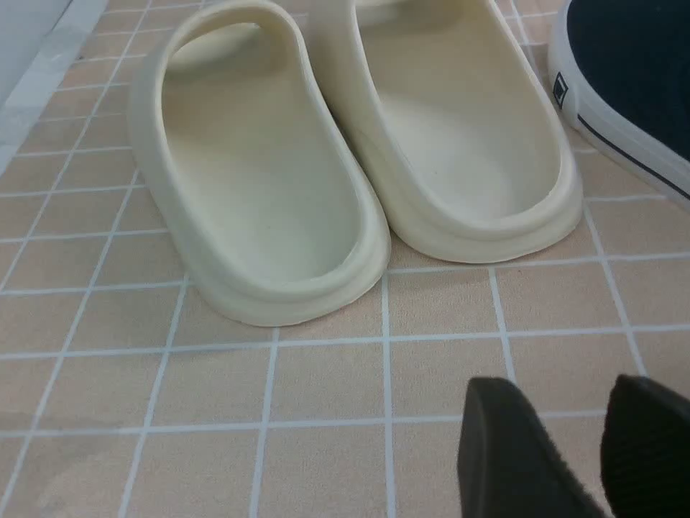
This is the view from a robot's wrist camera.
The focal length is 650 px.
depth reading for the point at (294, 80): 34.7 cm
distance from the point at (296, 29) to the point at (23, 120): 22.6 cm
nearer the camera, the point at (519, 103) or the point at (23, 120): the point at (519, 103)
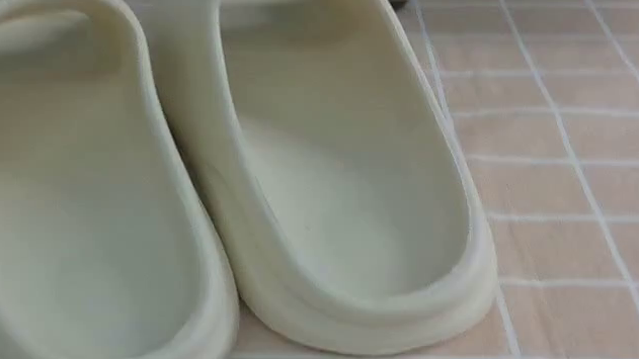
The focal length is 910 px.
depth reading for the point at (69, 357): 27.1 cm
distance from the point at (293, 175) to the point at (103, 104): 8.2 cm
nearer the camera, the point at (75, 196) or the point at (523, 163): the point at (75, 196)
